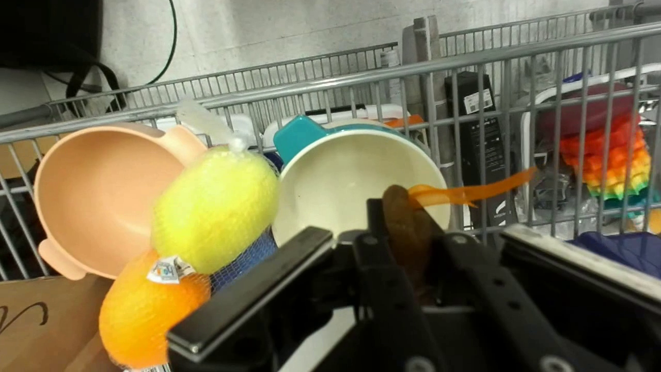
Could you tell me the width of the yellow fruit at (x=217, y=205)?
1) 156 millimetres
2) 80 millimetres
2)

